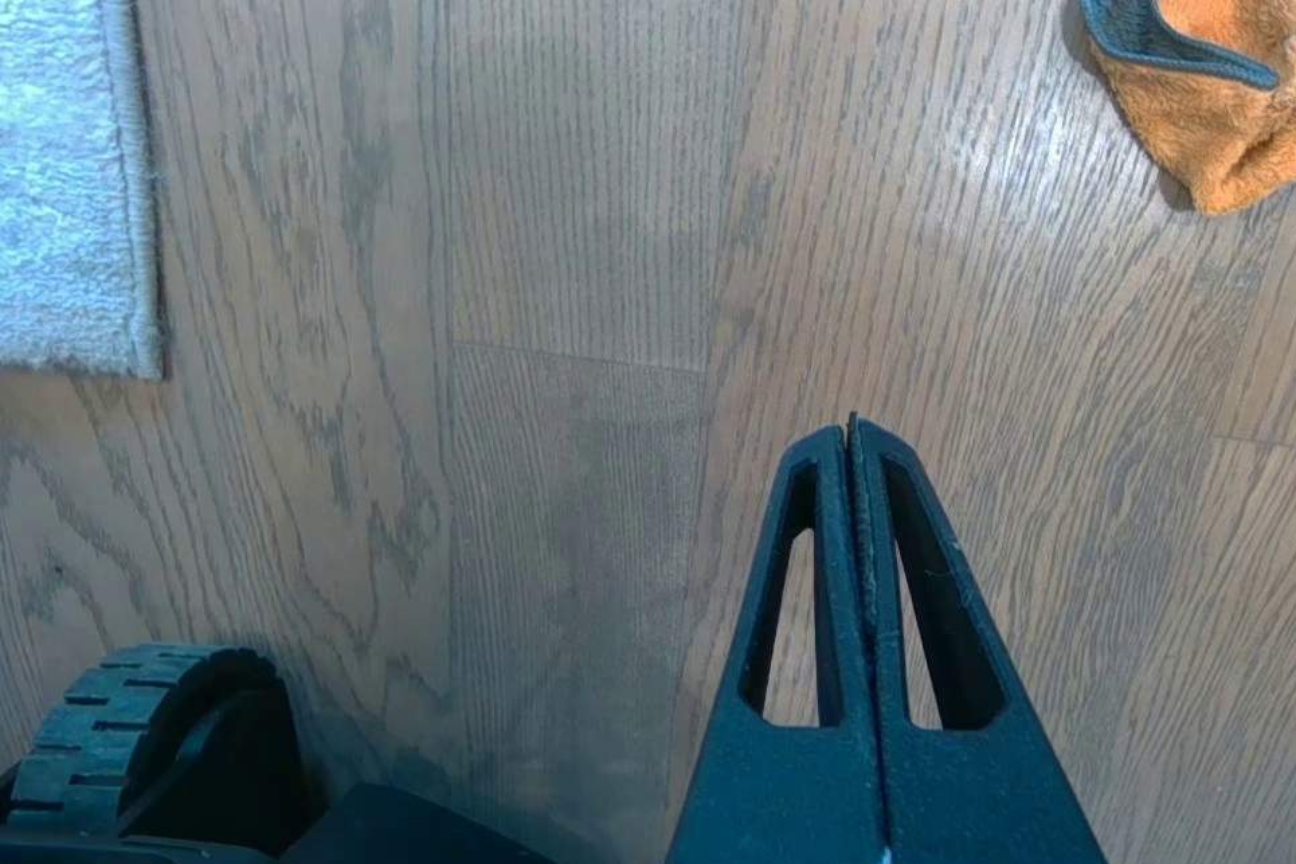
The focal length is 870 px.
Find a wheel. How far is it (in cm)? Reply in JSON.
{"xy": [137, 700], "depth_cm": 40.7}
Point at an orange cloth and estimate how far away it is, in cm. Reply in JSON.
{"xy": [1260, 85], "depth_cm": 32.4}
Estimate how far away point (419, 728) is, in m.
0.51
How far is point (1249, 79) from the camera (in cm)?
32.5
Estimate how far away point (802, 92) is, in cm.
37.9
